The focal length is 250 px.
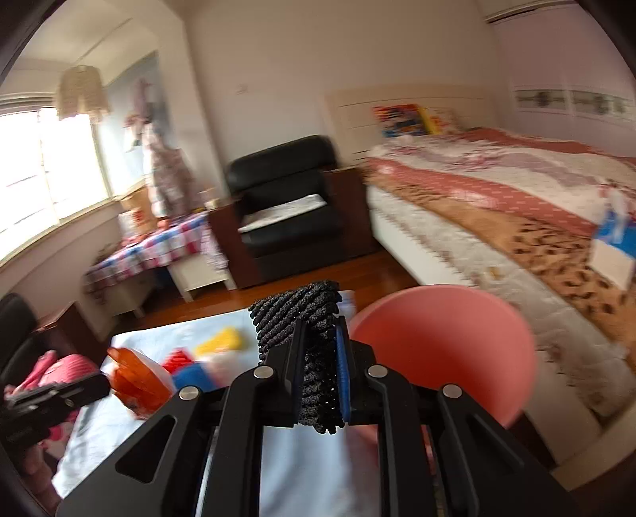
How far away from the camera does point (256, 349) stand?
34.3 centimetres

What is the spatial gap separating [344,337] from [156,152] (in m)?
1.93

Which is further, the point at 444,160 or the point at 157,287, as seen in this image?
the point at 157,287

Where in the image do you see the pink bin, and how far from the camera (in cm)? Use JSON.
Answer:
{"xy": [449, 350], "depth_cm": 33.2}

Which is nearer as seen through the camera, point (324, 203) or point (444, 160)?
point (444, 160)

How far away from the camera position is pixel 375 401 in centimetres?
7.0

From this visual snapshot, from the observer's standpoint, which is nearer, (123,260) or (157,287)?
(123,260)

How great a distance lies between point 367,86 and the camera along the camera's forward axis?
1635mm

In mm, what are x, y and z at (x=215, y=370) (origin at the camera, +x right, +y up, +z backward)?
(-118, -123, -242)

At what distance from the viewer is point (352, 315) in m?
0.37

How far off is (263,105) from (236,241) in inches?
46.68

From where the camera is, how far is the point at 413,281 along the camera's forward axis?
1187mm

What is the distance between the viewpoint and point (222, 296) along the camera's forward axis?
1.53 m

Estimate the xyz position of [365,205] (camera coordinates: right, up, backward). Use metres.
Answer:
(0.263, 0.328, -1.371)

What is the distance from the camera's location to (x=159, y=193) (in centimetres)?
141.0

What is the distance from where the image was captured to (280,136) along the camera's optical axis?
178.7cm

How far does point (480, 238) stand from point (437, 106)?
6.013 feet

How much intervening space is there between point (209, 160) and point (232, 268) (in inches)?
37.79
